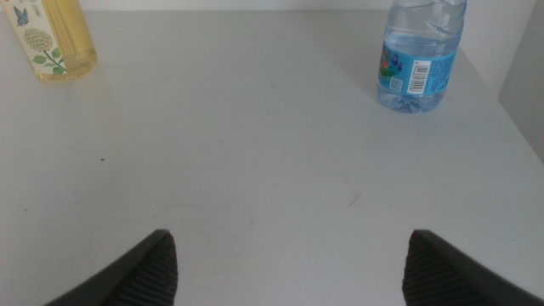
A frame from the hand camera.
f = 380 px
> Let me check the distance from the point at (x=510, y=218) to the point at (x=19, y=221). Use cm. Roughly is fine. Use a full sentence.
The distance separating the point at (x=510, y=218) and the point at (x=19, y=221) is roughly 35 cm.
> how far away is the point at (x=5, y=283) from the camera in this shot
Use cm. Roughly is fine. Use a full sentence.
Measured from the camera, the point at (x=5, y=283) is 24 cm away.
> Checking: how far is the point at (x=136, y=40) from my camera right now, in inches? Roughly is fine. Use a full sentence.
In this image, the depth of the point at (x=136, y=40) is roughly 20 in.
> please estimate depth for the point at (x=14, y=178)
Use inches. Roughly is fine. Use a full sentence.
The depth of the point at (x=14, y=178) is 12 in.
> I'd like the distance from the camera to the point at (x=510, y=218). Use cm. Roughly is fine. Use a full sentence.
The point at (x=510, y=218) has a depth from the camera of 28 cm.
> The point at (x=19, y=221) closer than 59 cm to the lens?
yes
